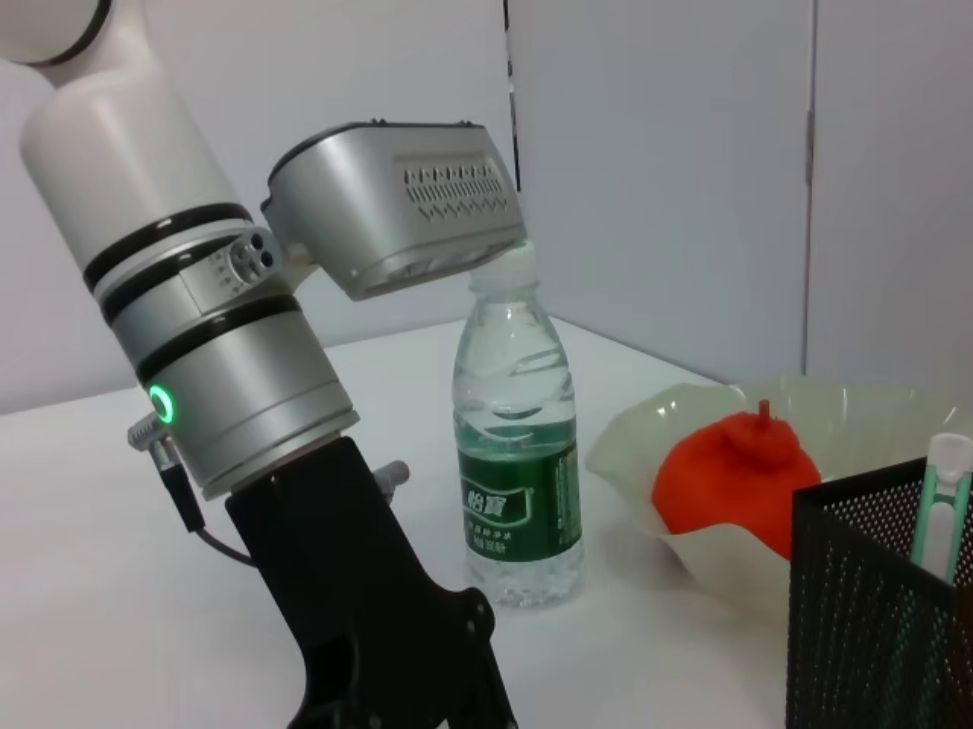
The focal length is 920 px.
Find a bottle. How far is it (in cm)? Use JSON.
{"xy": [511, 378], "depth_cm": 42.2}
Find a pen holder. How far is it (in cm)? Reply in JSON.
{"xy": [879, 634], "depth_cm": 29.1}
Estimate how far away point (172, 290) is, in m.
0.272
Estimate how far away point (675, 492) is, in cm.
47.4
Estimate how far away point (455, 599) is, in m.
0.292
